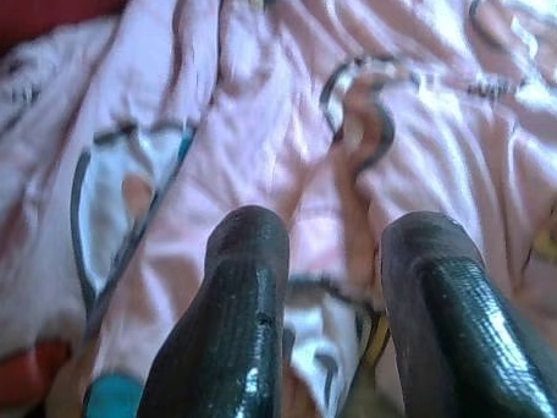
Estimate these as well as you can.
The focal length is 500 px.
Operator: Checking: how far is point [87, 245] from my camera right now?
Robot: About 337 mm.
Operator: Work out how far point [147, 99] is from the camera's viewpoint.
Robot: I'd estimate 411 mm.
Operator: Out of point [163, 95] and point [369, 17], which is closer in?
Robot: Point [163, 95], I think.
